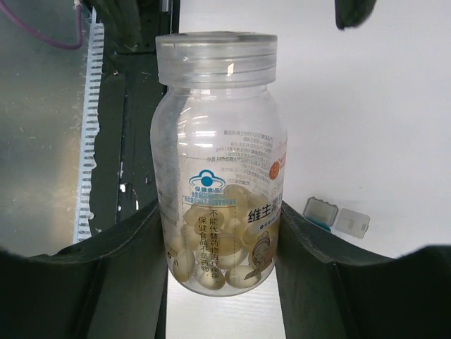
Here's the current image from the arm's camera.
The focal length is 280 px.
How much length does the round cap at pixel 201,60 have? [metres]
around 0.037 metres
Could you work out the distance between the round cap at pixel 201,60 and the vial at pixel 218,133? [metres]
They're about 0.021 metres apart.
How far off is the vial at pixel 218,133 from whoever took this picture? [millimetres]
83 millimetres or so.
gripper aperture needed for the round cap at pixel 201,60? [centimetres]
Just about 1.6 centimetres.
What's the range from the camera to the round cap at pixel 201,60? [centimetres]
Approximately 7.8 centimetres.
